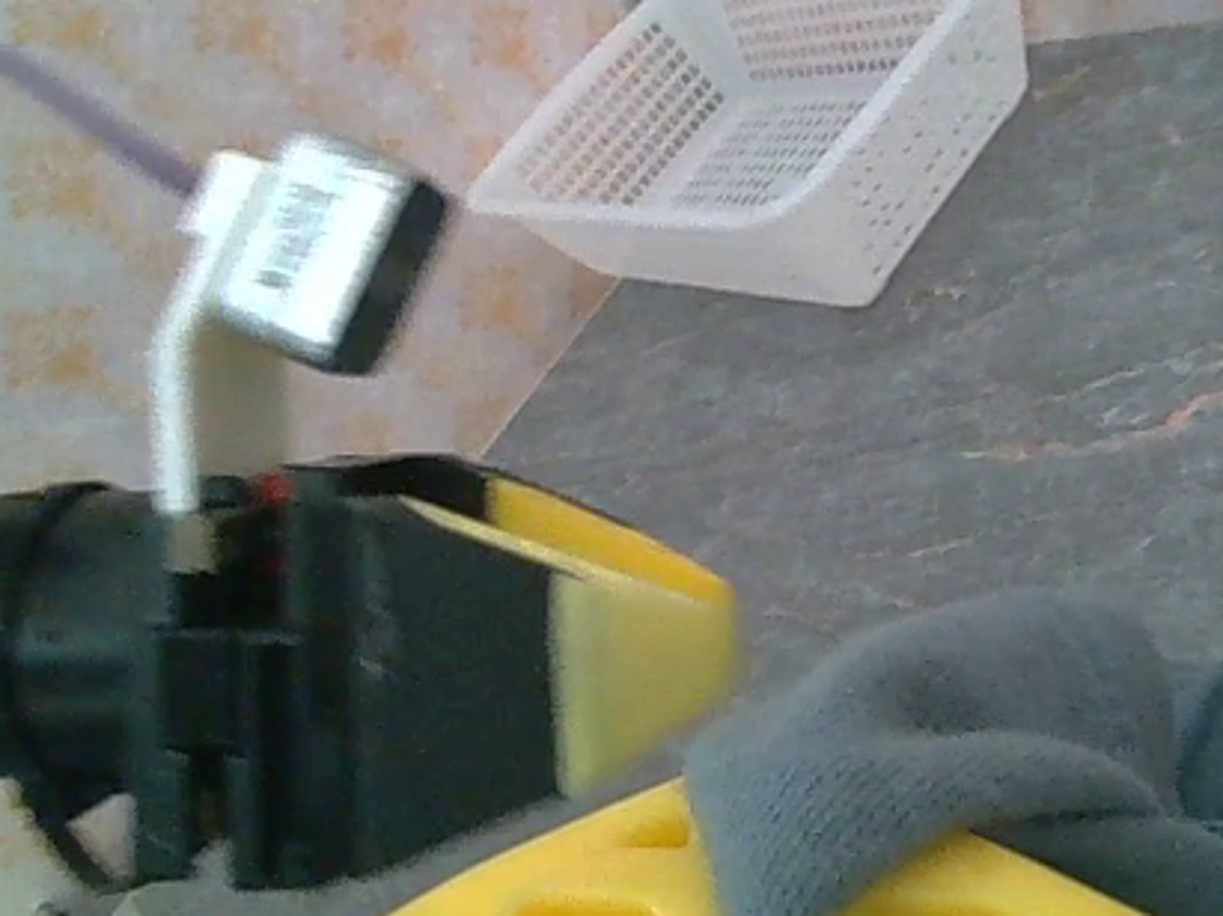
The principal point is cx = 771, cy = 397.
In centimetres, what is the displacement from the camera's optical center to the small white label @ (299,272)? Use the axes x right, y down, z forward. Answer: (-8.8, -2.3, 21.6)
